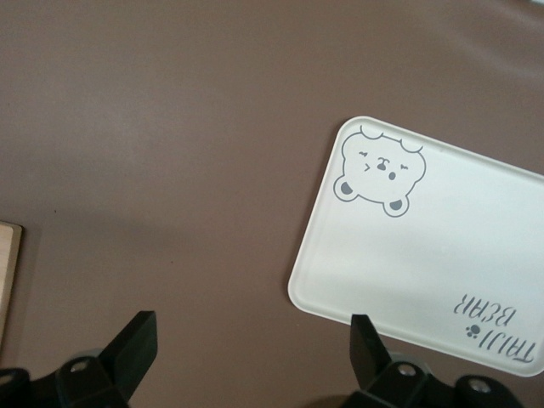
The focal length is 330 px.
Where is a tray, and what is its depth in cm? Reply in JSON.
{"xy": [423, 240], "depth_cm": 44.1}
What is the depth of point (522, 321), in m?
0.46
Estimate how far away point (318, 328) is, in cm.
45.1
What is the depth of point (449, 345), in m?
0.45
